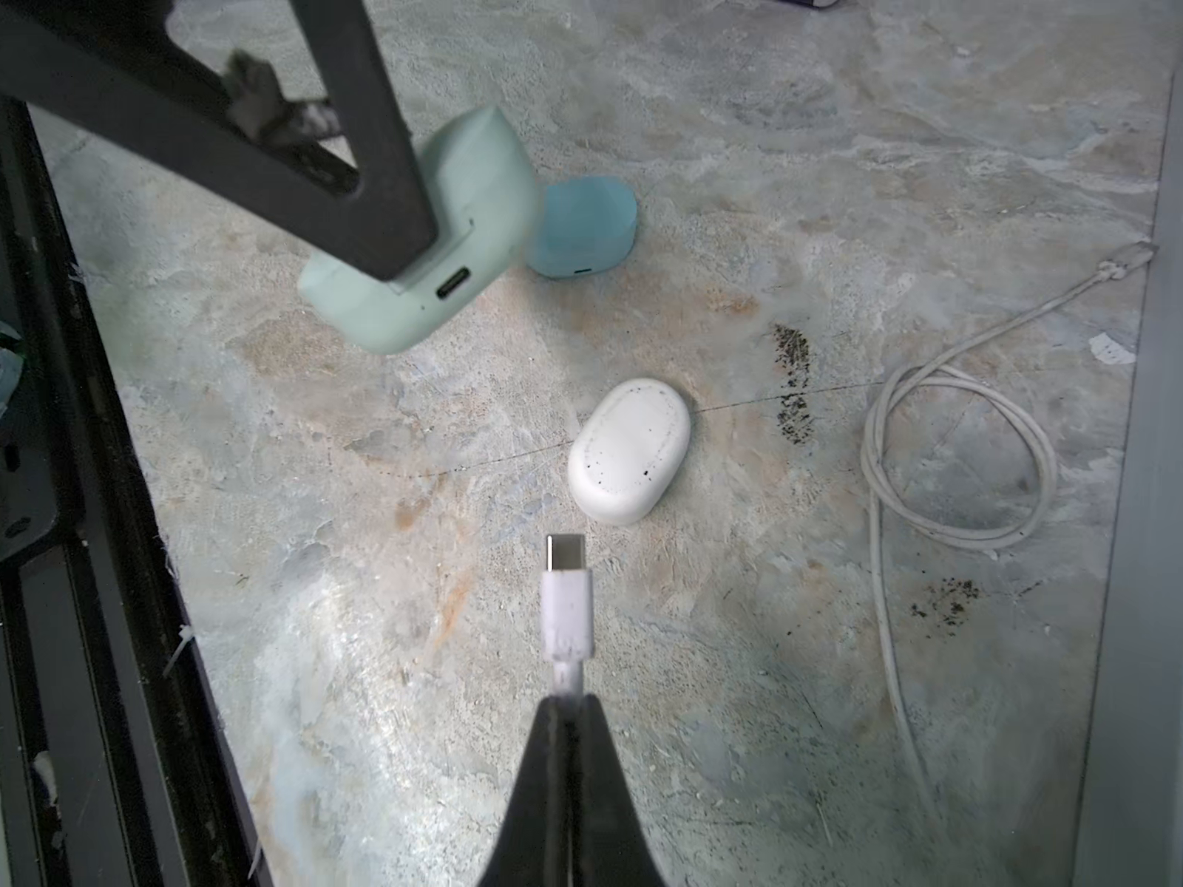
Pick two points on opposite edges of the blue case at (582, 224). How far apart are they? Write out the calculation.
Real size: about 4.6 cm
Opposite edges: (582, 177), (582, 275)
Size in the image = 275 - 177 = 98 px
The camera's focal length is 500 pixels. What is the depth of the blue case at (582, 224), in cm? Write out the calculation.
Distance from the camera = focal length * real size / size in the image = 500 * 4.6 / 98 = 23.5 cm
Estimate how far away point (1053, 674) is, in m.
0.182
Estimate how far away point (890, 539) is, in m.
0.202
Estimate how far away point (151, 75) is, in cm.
7.2
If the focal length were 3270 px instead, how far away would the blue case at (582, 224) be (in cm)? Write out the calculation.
Distance from the camera = focal length * real size / size in the image = 3270 * 4.6 / 98 = 153.5 cm
